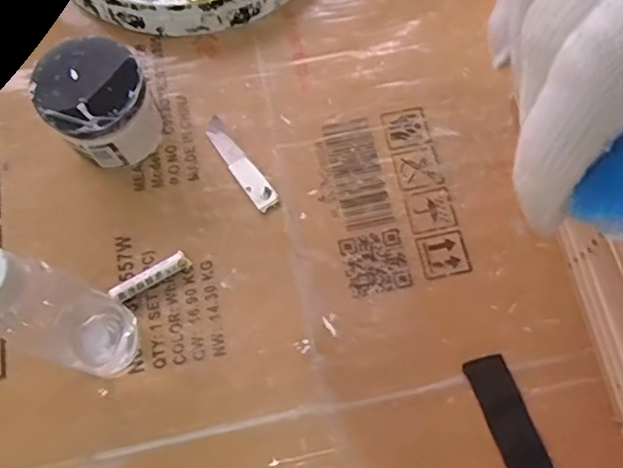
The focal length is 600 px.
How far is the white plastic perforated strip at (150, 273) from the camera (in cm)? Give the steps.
Opposite edges: (113, 298), (187, 257)
Actual size parallel to the image plane ≈ 6.7 cm
Size in pixels = √((187 − 113)² + (298 − 257)²) = 85 px
Distance from the camera = focal length × actual size / size in pixels = 600 × 6.7 / 85 = 47.3 cm
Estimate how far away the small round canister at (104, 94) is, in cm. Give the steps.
Opposite edges: (31, 101), (154, 101)
Actual size parallel to the image plane ≈ 10.1 cm
Size in pixels = 154 − 31 = 123 px
Distance from the camera = focal length × actual size / size in pixels = 600 × 10.1 / 123 = 49.3 cm
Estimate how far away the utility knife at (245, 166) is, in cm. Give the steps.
Opposite edges: (209, 123), (272, 207)
Actual size parallel to the image plane ≈ 9.0 cm
Size in pixels = √((272 − 209)² + (207 − 123)²) = 105 px
Distance from the camera = focal length × actual size / size in pixels = 600 × 9.0 / 105 = 51.4 cm
